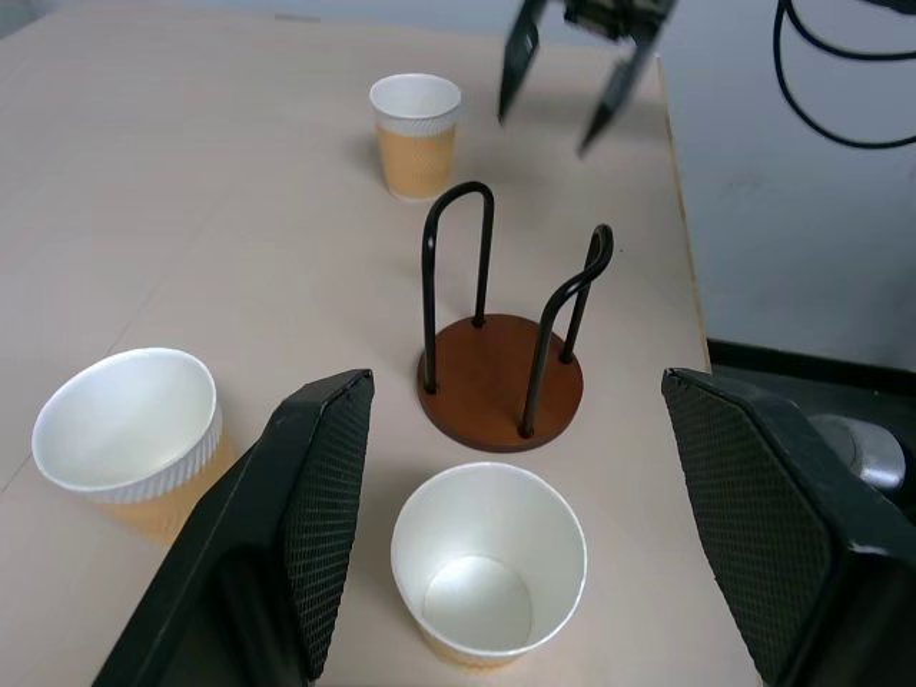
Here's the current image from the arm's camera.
true distance the holder at pixel <475, 368> to the top tan ribbed paper cup at pixel <408, 149> (millimeters)	196
the top tan ribbed paper cup at pixel <408, 149> grasp width (millimeters)	60
longest extent of the top tan ribbed paper cup at pixel <408, 149> (millimeters)	102
camera-to-holder distance (millimeters)	352
the top tan ribbed paper cup at pixel <408, 149> depth from viewpoint (millimeters)	440
